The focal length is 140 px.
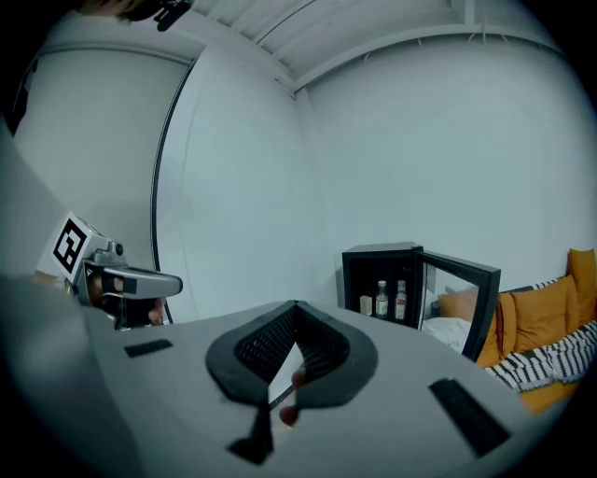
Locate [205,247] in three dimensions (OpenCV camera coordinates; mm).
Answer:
(-386, 57, 525)

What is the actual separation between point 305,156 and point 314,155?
3.76 inches

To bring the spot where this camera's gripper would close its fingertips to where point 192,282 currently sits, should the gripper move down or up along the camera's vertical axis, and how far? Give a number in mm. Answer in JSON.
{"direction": "down", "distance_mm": 137}

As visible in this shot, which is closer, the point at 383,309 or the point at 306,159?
the point at 383,309

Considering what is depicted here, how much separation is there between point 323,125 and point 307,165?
0.42 m

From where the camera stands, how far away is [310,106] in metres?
1.14

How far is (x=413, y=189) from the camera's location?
0.74 metres

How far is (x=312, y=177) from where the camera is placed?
1.16m

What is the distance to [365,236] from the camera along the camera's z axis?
0.96 meters

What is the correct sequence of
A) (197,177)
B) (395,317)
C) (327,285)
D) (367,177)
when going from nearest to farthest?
(197,177) < (395,317) < (367,177) < (327,285)

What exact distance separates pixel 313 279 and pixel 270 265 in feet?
1.48

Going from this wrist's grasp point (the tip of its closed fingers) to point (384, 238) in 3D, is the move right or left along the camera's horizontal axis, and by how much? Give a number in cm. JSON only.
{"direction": "right", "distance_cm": 60.1}

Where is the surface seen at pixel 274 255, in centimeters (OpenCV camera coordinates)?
(-13.9, 12.4, 81.8)

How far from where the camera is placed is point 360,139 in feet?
3.01

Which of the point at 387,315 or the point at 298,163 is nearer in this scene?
the point at 387,315

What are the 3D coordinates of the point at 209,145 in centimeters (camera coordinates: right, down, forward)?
(-43.0, -43.2, 54.9)

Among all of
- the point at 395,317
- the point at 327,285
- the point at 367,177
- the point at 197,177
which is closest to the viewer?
the point at 197,177

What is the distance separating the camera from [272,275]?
0.79m

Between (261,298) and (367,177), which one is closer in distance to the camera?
(261,298)

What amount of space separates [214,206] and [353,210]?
900 millimetres

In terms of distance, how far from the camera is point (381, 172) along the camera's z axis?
2.807 ft

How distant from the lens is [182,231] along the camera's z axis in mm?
458

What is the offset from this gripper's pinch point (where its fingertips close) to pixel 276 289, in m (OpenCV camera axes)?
(-0.121, 0.276, 0.689)

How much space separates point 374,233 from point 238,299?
3.061ft

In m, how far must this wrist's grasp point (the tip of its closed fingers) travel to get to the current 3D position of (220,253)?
0.58

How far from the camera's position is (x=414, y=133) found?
0.67 meters

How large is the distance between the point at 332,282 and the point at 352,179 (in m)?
0.81
